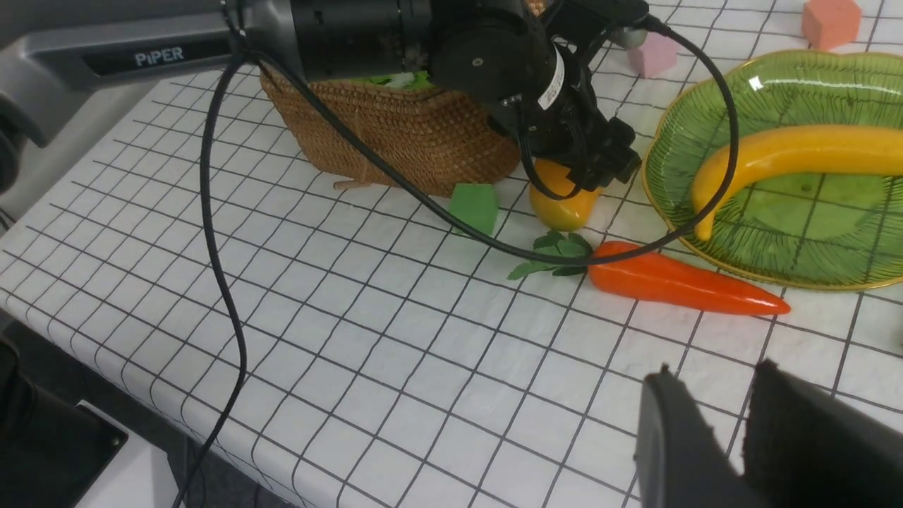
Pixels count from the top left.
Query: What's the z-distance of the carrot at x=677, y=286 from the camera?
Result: 48.2 cm.
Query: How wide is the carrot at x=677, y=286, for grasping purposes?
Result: 3.2 cm.
